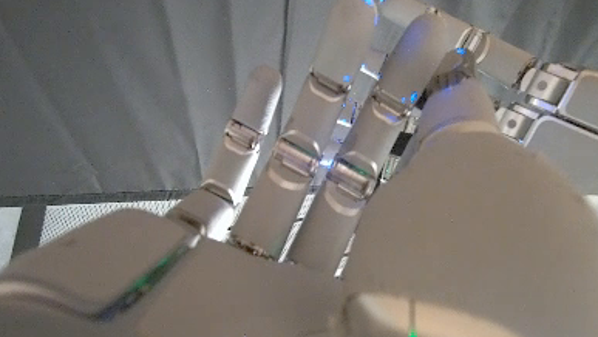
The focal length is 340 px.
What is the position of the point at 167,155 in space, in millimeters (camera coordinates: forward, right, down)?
(715, -259, -22)

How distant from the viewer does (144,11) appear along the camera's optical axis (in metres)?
0.504

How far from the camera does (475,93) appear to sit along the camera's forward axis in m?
0.088

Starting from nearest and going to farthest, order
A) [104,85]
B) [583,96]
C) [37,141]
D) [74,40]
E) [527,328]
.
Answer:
[527,328] → [583,96] → [74,40] → [104,85] → [37,141]

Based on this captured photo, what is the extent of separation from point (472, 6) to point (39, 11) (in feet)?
2.064

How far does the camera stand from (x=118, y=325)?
5.4cm

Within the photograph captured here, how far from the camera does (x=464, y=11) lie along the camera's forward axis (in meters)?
0.565

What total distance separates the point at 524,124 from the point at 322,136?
0.392 ft

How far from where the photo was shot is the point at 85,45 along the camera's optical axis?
20.73 inches

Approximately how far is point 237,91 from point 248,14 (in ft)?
0.434

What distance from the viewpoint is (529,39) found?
0.620 meters

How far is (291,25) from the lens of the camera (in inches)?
21.49

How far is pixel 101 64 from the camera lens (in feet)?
1.809

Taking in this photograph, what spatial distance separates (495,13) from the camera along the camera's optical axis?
574 mm

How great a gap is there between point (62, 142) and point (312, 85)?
684 millimetres

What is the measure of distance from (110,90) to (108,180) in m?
0.226

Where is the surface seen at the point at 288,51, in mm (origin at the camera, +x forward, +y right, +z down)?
(579, -15, -176)

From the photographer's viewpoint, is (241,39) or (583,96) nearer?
(583,96)

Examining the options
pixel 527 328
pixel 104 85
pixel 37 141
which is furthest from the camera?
pixel 37 141

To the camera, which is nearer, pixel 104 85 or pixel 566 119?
pixel 566 119

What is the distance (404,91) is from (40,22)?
1.828 ft

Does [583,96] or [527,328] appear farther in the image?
[583,96]

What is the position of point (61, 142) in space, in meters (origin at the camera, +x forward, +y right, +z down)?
(0.655, -0.420, -0.040)
